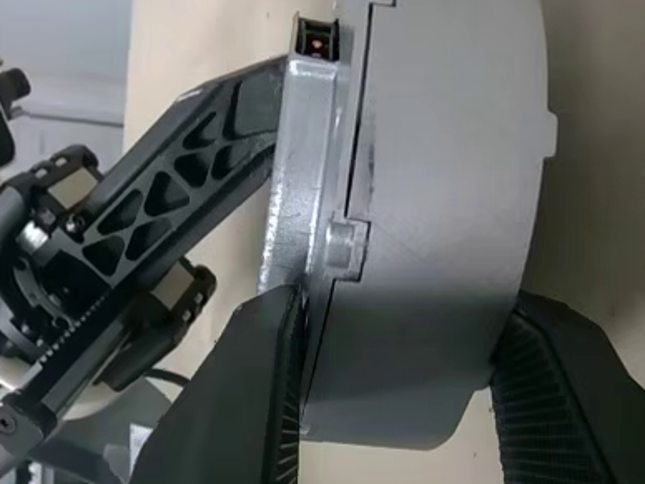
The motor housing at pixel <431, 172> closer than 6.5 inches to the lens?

yes

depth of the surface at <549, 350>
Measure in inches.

2.9 inches

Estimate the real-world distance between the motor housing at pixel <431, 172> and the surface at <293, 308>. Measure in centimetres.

2.4 centimetres

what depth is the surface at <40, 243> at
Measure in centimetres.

15.1 centimetres

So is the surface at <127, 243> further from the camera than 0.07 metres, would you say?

yes

